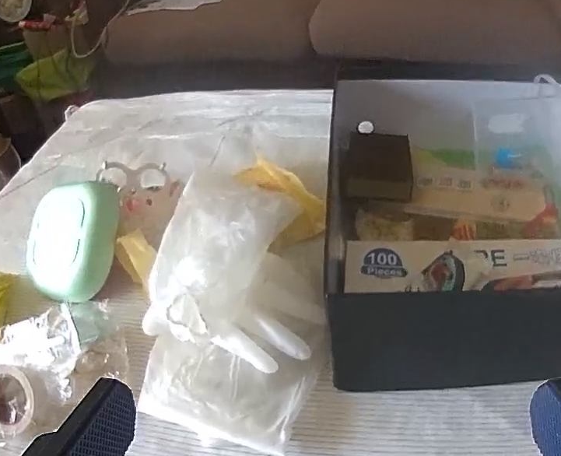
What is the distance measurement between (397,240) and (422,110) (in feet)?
0.64

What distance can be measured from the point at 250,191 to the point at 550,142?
34.4cm

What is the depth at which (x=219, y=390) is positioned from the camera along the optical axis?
354 mm

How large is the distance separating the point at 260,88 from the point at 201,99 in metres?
0.51

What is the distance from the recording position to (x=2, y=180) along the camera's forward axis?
1.28m

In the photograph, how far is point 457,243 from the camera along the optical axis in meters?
0.42

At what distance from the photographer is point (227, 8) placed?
1.17 meters

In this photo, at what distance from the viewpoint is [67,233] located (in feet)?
1.49

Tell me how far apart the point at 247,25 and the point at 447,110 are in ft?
2.53

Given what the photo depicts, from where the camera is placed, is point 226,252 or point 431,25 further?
point 431,25

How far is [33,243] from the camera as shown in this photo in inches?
18.72

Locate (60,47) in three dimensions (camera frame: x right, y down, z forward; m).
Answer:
(-0.733, -0.586, 1.368)

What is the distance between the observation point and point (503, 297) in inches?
10.36

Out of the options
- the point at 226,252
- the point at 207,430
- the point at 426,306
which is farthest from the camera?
the point at 226,252

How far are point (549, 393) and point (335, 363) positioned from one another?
241mm

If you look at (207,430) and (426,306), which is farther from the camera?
(207,430)

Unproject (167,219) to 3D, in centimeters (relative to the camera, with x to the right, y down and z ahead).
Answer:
(-13.0, -1.1, 54.0)

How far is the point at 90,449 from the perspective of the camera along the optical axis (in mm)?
90

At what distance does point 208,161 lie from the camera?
0.62 metres

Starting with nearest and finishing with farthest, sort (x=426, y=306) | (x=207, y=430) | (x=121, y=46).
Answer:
(x=426, y=306), (x=207, y=430), (x=121, y=46)

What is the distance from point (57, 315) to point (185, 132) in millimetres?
374

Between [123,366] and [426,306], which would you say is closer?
[426,306]

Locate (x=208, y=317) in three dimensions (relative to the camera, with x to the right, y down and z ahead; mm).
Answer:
(-55, 67, 351)
